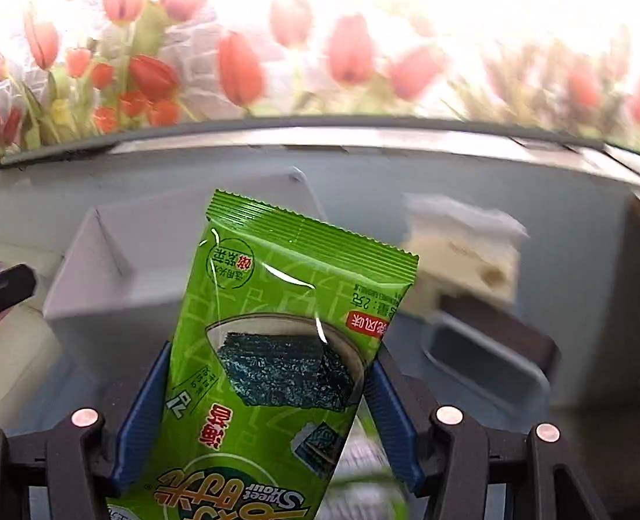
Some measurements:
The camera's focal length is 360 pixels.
viewer distance to the green foil seaweed snack packet seen at (270, 375): 9.5 centimetres
estimated depth of the point at (169, 251): 47.1 centimetres
estimated 3D distance, the point at (196, 337) to the green foil seaweed snack packet seen at (270, 375): 2.3 centimetres
farther from viewpoint the point at (6, 399) vs the point at (493, 39): the point at (6, 399)
farther from lens, the point at (275, 177) or the point at (273, 364): the point at (275, 177)
the point at (196, 337) depth value: 9.4 centimetres
the point at (6, 399) / the point at (169, 251) distance: 60.9 centimetres
the point at (233, 281) camera range: 9.7 centimetres
